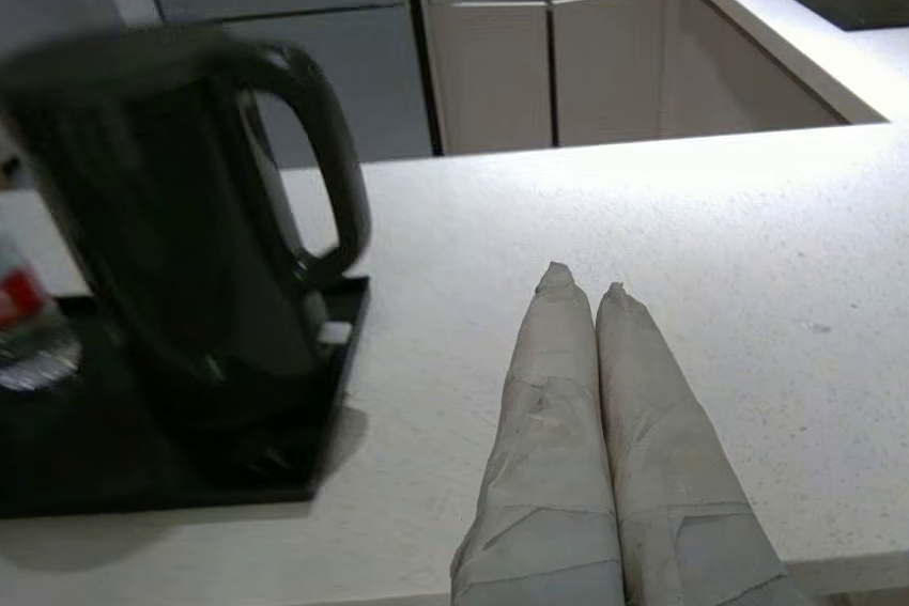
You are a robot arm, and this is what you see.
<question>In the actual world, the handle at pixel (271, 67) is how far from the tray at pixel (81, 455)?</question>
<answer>28.6 cm</answer>
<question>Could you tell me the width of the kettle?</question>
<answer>17.9 cm</answer>
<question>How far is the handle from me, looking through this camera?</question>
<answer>36.4 cm</answer>
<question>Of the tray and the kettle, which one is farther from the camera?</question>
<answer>the tray</answer>
